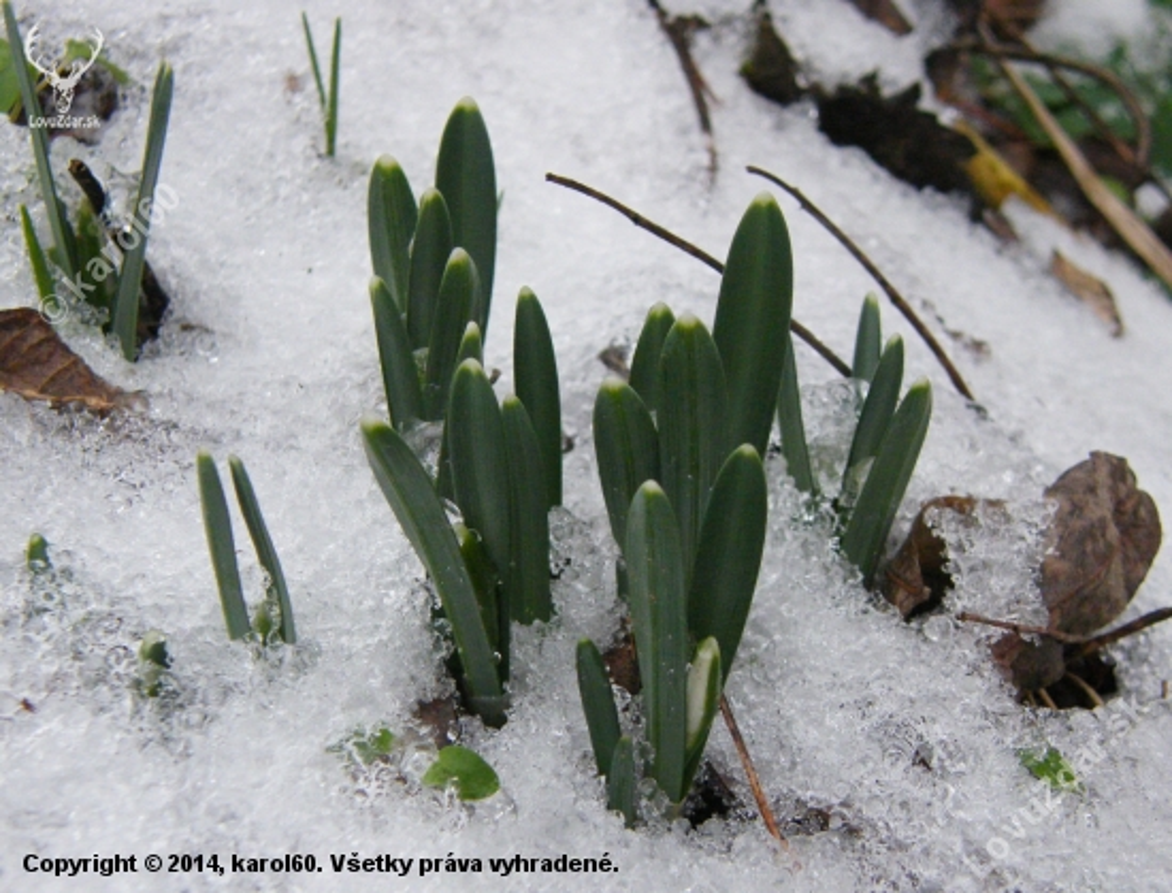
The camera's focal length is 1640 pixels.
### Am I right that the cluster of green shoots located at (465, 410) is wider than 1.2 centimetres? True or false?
True.

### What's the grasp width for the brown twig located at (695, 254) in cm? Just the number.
0.2

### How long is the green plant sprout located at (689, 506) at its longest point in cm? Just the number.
9.3

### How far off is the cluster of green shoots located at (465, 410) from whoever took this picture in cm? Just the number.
23.8

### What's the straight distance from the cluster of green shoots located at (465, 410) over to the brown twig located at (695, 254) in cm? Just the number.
7.8

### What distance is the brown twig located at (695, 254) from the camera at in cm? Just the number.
30.0

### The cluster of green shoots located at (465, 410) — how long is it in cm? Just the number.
9.5

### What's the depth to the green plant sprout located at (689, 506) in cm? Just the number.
24.9

